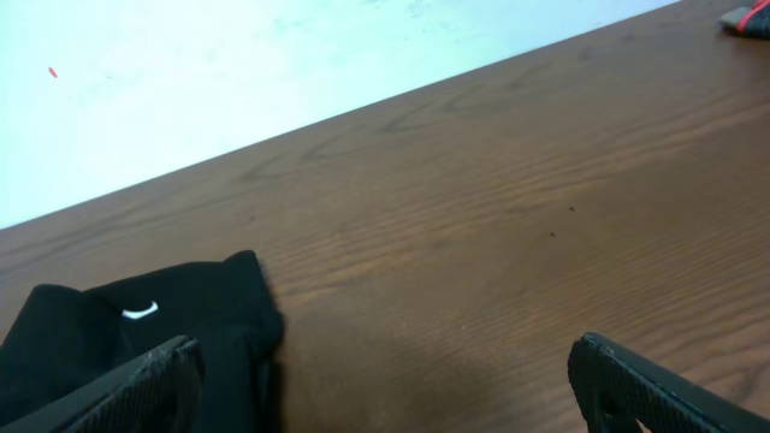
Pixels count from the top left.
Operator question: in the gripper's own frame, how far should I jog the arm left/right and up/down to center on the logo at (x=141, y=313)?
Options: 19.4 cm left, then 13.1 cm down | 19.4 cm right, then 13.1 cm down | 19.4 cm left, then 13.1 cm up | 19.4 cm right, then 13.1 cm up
19.4 cm left, then 13.1 cm down
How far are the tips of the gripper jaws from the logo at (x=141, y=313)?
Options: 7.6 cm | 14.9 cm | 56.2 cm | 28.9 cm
28.9 cm
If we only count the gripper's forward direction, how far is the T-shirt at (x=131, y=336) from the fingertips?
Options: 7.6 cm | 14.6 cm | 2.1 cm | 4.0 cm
14.6 cm
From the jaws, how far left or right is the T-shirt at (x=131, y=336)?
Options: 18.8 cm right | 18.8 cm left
18.8 cm left
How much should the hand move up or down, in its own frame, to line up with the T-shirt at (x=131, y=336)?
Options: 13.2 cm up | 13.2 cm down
13.2 cm down
